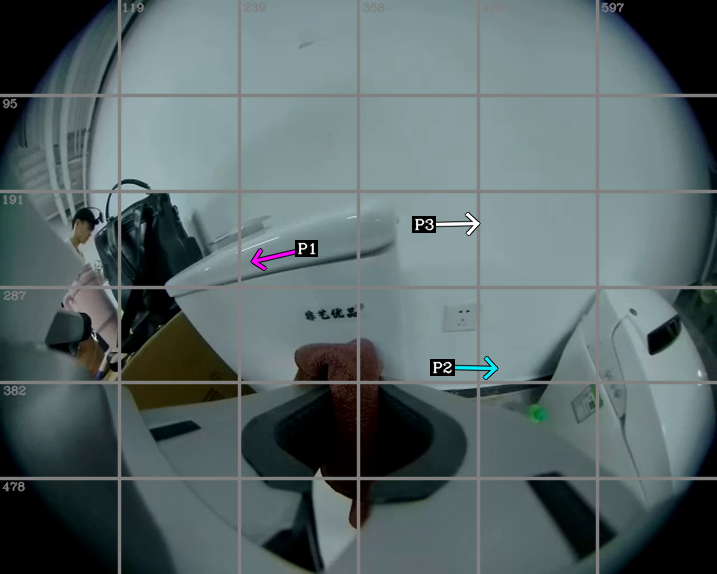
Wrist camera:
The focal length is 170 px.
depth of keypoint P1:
109 millimetres
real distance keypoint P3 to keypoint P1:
315 millimetres
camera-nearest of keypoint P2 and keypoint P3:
keypoint P3
